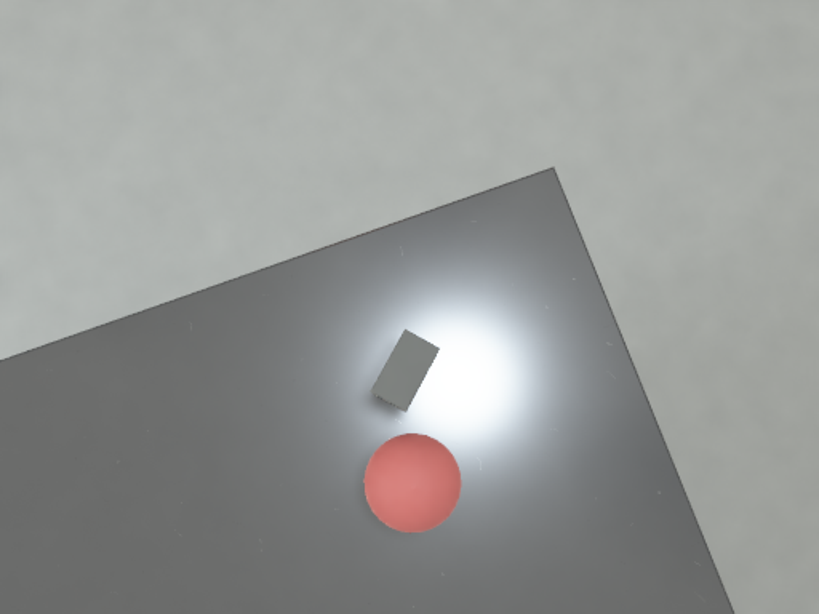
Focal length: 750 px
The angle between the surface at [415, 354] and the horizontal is 0°.
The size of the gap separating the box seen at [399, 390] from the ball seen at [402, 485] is 14 mm.
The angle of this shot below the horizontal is 81°.
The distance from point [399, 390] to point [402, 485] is 56 mm.
